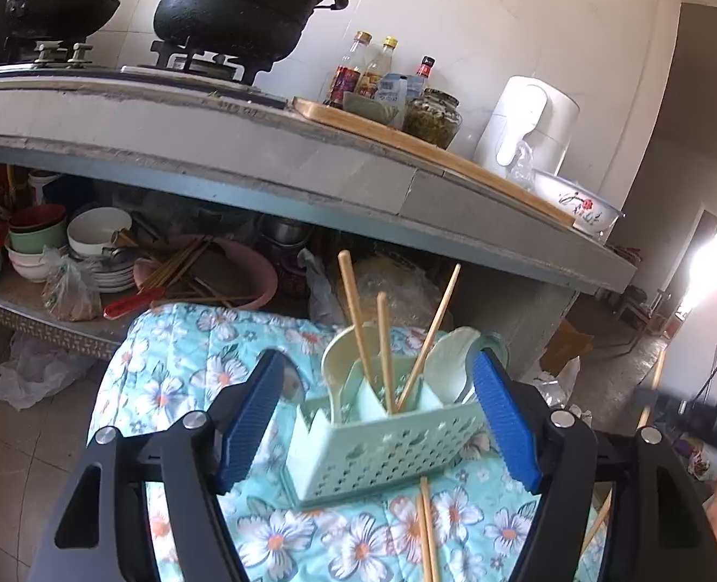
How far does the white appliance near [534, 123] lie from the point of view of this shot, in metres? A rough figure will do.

approximately 0.61 m

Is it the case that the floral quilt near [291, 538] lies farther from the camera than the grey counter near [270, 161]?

no

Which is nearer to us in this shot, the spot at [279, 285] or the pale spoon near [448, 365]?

the pale spoon near [448, 365]

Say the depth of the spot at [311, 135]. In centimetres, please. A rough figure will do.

approximately 29 cm

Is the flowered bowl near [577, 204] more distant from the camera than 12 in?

yes

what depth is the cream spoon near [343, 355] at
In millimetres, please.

approximately 260 mm

